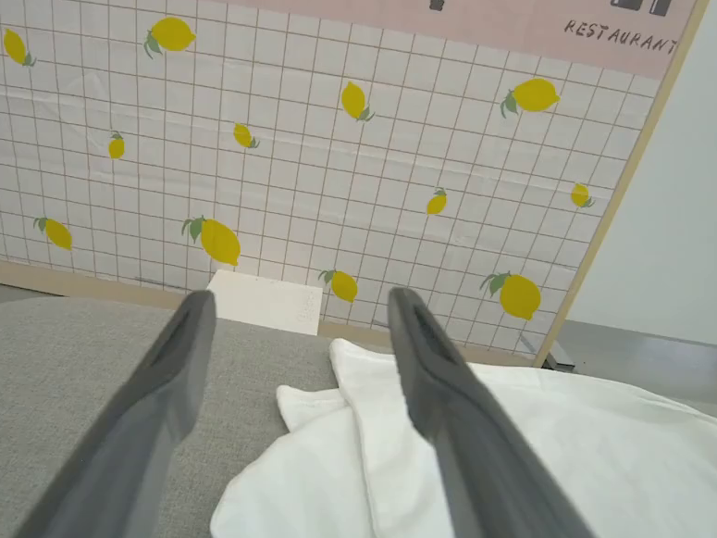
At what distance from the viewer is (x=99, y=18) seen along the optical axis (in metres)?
0.697

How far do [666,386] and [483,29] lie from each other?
0.930 meters

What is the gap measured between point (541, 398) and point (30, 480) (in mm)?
362

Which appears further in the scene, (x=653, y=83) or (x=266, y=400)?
(x=653, y=83)

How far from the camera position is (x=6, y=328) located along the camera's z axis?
331 millimetres

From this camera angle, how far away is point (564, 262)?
914mm

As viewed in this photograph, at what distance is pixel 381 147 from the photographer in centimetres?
81.2

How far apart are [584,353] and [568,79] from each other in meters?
0.720

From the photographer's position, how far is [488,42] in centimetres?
74.7

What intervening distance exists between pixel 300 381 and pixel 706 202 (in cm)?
109.3

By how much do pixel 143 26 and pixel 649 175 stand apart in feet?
3.401

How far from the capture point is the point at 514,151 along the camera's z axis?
0.822 metres

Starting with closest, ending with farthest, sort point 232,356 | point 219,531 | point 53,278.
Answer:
point 219,531
point 232,356
point 53,278

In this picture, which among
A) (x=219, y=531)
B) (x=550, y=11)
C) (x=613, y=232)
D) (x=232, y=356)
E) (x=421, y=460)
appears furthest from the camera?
(x=613, y=232)

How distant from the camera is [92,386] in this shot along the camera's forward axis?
289mm

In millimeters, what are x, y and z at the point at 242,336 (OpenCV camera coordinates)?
(-100, 58, 384)

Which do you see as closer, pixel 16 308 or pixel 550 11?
pixel 16 308

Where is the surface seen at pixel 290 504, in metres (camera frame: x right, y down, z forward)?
(-0.037, 0.127, 0.241)

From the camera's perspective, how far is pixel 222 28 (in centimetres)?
71.6

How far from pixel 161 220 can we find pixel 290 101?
1.137 feet

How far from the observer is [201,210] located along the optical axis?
0.853m

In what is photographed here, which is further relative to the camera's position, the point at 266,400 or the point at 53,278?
the point at 53,278

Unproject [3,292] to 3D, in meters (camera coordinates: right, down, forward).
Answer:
(-0.796, 0.052, 0.903)
